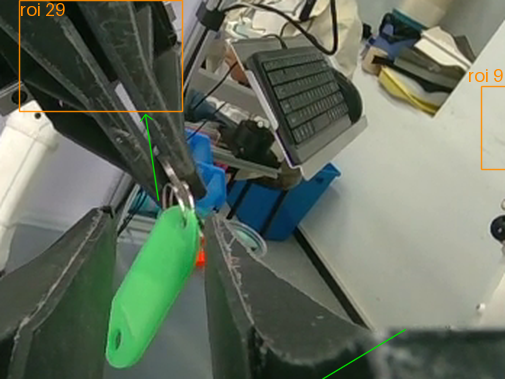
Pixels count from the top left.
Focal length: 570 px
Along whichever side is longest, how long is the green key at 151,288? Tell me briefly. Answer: The length of the green key at 151,288 is about 4.7 cm.
